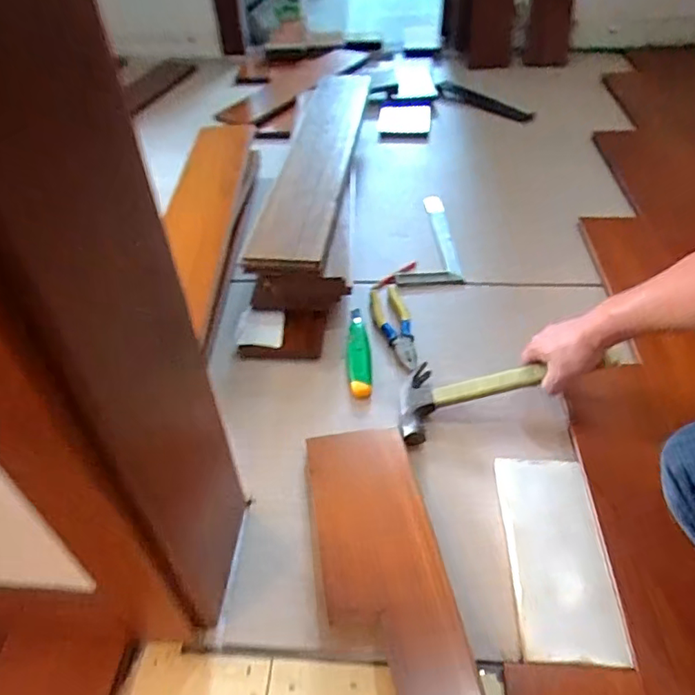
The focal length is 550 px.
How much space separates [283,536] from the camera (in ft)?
2.185

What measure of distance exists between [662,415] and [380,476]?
1.385 ft

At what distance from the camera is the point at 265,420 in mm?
770

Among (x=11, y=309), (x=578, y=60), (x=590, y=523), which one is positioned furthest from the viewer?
(x=578, y=60)

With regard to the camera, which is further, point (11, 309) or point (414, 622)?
point (414, 622)

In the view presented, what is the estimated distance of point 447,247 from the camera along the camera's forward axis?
1111 mm

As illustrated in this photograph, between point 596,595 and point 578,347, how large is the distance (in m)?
0.276

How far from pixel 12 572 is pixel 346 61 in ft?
6.106

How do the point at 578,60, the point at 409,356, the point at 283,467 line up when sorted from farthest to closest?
the point at 578,60
the point at 409,356
the point at 283,467

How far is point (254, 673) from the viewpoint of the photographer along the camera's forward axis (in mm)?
554

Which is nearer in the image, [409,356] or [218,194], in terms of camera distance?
[409,356]

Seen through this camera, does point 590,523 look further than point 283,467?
No

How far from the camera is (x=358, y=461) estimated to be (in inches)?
27.78

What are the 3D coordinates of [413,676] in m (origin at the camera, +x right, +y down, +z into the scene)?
(0.065, 0.325, 0.547)

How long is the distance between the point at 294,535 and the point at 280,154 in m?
0.994

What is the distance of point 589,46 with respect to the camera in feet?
6.571

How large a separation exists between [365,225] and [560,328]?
0.525 metres

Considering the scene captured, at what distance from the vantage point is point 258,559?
638 mm

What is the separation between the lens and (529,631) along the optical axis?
0.569 metres

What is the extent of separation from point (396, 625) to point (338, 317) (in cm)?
48.2

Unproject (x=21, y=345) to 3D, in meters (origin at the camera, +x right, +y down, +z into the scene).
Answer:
(-0.158, -0.001, 0.270)

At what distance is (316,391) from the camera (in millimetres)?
818

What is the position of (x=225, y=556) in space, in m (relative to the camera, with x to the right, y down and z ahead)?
(-0.133, 0.228, 0.604)
